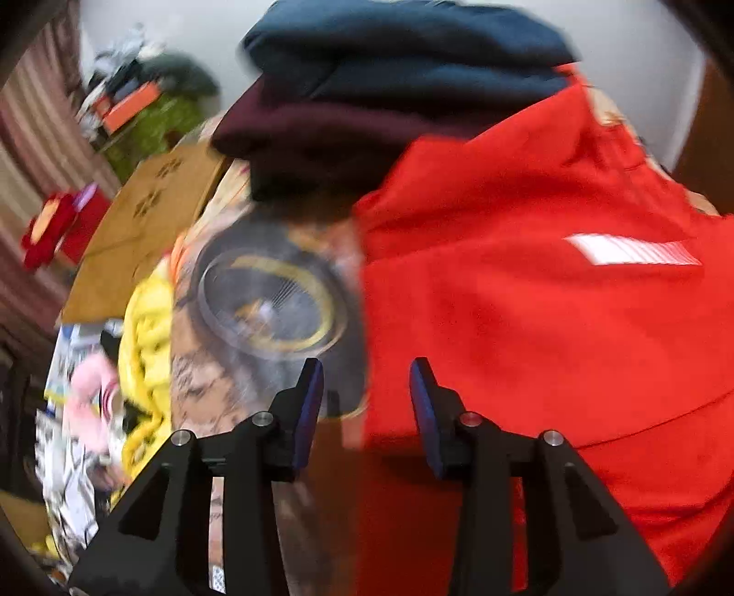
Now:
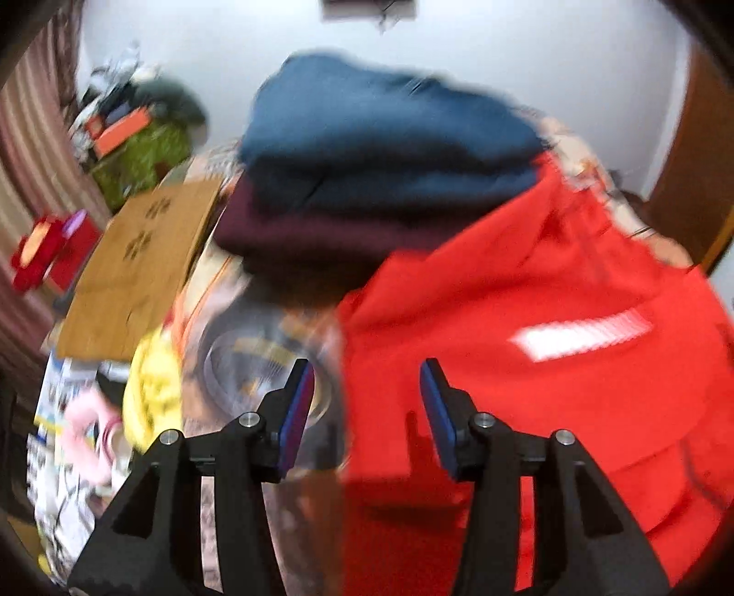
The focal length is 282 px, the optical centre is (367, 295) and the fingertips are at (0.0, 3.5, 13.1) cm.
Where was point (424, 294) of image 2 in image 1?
[453, 186]
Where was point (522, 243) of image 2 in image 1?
[560, 144]
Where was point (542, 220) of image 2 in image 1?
[578, 128]
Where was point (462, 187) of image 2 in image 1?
[489, 79]
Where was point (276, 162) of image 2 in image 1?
[286, 41]
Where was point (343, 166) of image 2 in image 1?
[358, 47]
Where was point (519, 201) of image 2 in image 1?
[553, 100]
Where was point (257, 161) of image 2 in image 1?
[264, 41]
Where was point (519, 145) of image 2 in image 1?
[548, 44]
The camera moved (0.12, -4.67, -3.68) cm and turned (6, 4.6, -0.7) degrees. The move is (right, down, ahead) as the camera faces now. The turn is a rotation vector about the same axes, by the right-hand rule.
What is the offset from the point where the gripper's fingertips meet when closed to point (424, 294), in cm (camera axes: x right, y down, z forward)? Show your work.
In image 1: (453, 186)
Lens distortion: too large to triangulate
Depth by eye ≈ 19.3 cm
Right of the camera = (x − centre x) × depth / focal length = (424 − 367) × 19.3 / 282 = 3.9 cm
Down from the camera = (y − centre y) × depth / focal length = (294 − 295) × 19.3 / 282 = -0.1 cm
Offset = (right, down, depth) − fingertips = (3.9, -0.1, 19.3) − (0.0, 3.5, 13.1) = (3.9, -3.6, 6.2) cm
Would closing now pinch that exact spot? no
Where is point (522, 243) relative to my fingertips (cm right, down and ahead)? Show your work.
In image 1: (560, 144)
Lens distortion: too large to triangulate
Depth by eye ≈ 19.8 cm
Right of the camera ≈ 12.4 cm
Down from the camera ≈ -4.1 cm
Offset = (right, down, depth) − fingertips = (12.4, -4.1, 19.8) − (0.0, 3.5, 13.1) = (12.4, -7.6, 6.7) cm
Would closing now pinch that exact spot? no
